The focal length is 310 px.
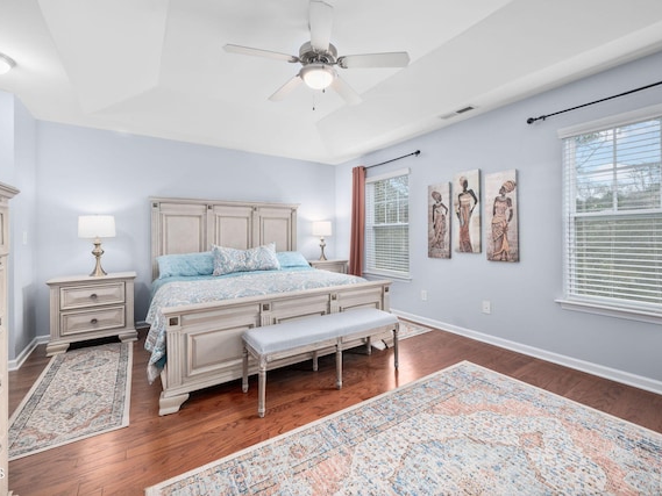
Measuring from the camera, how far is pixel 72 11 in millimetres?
2101

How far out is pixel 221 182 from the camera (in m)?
4.57

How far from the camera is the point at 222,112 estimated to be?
3730 millimetres

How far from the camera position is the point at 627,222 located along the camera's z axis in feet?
7.85

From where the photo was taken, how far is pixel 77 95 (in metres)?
2.99

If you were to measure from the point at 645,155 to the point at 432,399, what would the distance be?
2.41m

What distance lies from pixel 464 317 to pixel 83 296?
13.4 feet

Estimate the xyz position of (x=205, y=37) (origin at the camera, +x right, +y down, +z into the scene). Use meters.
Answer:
(-0.98, -1.66, 2.49)

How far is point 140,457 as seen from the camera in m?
1.69

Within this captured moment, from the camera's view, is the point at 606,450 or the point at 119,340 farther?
the point at 119,340

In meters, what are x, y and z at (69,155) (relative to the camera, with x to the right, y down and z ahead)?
(-2.98, -1.06, 3.66)

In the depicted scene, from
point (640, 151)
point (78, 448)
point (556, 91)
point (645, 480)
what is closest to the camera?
point (645, 480)

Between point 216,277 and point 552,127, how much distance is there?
369cm

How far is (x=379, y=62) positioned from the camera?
83.0 inches

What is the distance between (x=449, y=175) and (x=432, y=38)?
1574 millimetres

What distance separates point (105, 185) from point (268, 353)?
10.7 ft

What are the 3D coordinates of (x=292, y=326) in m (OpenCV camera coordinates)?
(-0.29, 0.60, 2.39)

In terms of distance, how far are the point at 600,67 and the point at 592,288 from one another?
179 cm

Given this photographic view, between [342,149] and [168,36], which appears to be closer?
[168,36]

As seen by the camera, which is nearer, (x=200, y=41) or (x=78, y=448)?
(x=78, y=448)

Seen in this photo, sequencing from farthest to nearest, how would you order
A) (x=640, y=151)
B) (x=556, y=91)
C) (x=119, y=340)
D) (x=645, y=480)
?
1. (x=119, y=340)
2. (x=556, y=91)
3. (x=640, y=151)
4. (x=645, y=480)

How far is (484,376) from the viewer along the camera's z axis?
2.51 meters

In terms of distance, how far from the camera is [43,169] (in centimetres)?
354
